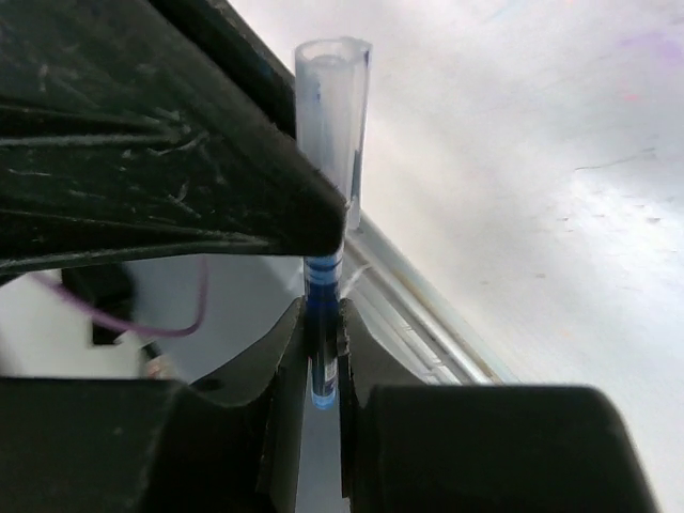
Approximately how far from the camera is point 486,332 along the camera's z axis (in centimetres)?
29.6

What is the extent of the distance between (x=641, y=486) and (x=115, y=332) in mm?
872

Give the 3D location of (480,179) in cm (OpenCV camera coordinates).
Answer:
(8.6, -5.2, 25.9)

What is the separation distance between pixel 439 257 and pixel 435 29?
0.145 metres

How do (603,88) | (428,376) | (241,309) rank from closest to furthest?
1. (603,88)
2. (428,376)
3. (241,309)

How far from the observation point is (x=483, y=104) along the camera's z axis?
242mm

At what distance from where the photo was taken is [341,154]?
81 millimetres

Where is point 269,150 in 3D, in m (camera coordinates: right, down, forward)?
(-0.013, -0.020, 0.073)

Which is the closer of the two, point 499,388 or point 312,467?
point 499,388

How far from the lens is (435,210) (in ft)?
0.945

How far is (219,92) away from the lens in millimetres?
66

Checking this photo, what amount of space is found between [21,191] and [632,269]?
26.0 cm

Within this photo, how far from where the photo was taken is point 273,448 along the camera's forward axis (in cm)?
7.0

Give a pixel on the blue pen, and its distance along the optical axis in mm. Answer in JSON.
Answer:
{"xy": [322, 279], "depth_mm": 107}

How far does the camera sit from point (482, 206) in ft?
0.869

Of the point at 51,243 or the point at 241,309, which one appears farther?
the point at 241,309

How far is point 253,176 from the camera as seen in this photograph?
0.075 meters

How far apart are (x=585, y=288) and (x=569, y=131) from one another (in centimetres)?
8.9
